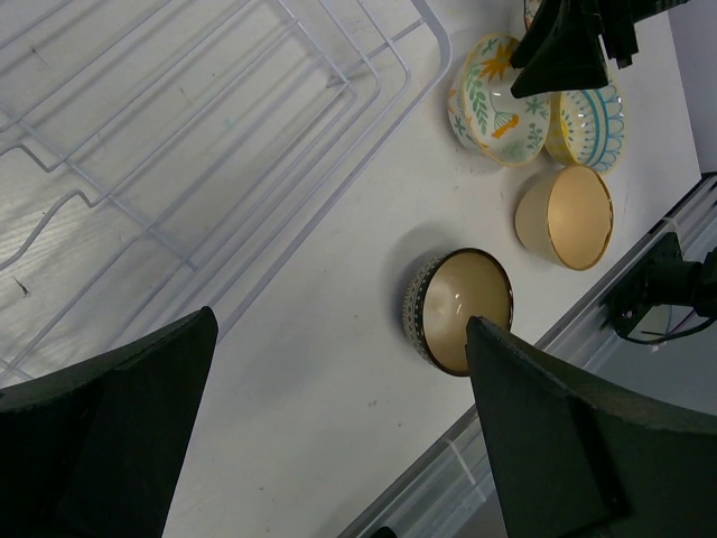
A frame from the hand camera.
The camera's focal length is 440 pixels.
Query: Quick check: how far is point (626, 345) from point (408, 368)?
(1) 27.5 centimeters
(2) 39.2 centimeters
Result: (2) 39.2 centimeters
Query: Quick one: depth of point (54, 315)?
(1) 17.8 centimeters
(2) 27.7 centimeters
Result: (2) 27.7 centimeters
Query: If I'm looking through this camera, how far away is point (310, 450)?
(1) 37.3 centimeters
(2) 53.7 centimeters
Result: (1) 37.3 centimeters
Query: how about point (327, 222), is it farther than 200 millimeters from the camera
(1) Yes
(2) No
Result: (1) Yes
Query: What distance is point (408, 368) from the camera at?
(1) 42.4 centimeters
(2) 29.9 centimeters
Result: (1) 42.4 centimeters
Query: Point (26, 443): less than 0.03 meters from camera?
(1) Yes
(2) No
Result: (2) No
